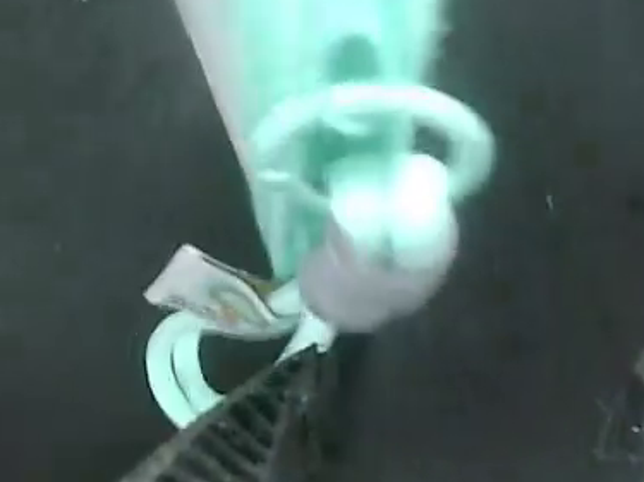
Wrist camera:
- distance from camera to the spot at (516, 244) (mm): 267
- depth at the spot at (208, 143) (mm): 261
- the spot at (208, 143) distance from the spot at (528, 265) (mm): 115
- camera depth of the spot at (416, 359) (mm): 248
